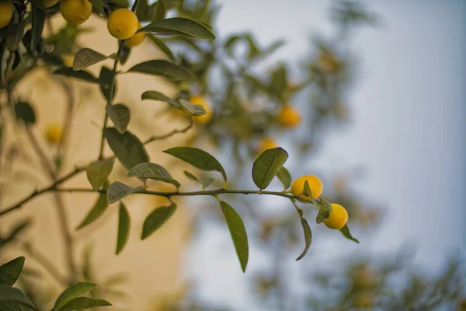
So how far is the yellow fruit cluster at (316, 193) from the pointed green leaf at (179, 28)? Answer in centimeters.

19.1 centimetres

The ripe lemon at (312, 186): how wide? Answer in centimeters.

2.3 centimetres

How long do you think the pointed green leaf at (179, 28) is? Answer in centimeters.

6.2 centimetres

What's the range from the camera to the ripe lemon at (312, 186)? Answer in centimeters.

59.4 centimetres

Camera distance of the pointed green leaf at (179, 28)? Answer in centimeters.

56.5 centimetres

Okay, and how long is the yellow fruit cluster at (316, 193)? Answer in centimeters.

5.9 centimetres

